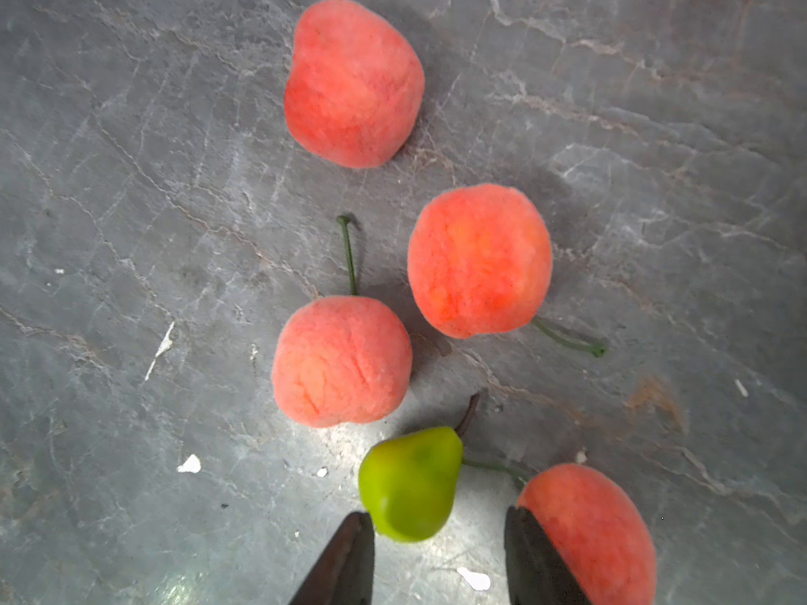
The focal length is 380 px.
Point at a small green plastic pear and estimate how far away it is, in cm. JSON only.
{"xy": [409, 470], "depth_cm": 11.2}
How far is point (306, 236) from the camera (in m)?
0.144
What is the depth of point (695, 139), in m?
0.121
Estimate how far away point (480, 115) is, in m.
0.133
